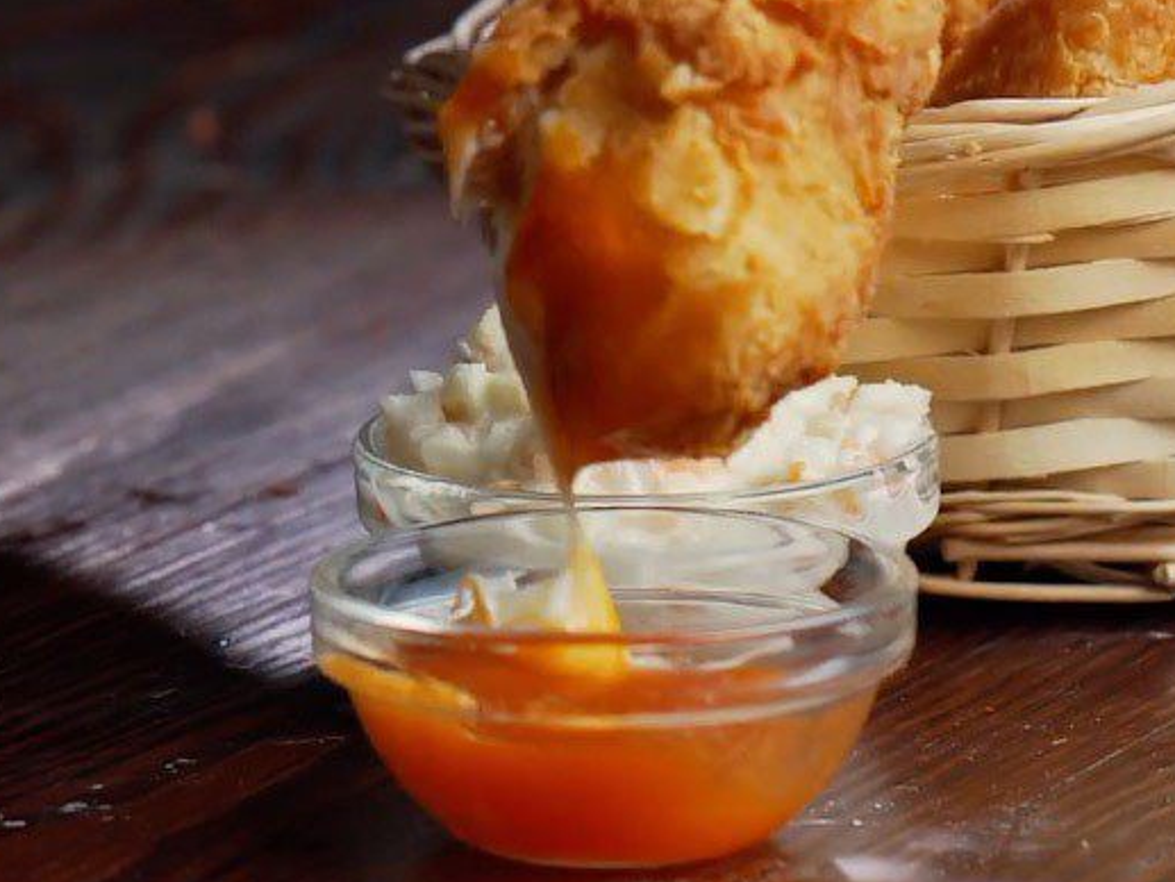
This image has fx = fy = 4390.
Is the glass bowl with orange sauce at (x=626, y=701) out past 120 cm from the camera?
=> Nope.
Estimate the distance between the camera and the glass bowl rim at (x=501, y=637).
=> Approx. 59.7 cm.
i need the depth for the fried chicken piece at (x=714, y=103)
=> Approx. 58.4 cm.
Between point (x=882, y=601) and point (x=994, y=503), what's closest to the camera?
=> Point (x=882, y=601).
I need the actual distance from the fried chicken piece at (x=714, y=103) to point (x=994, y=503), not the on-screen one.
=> Approx. 15.3 cm.
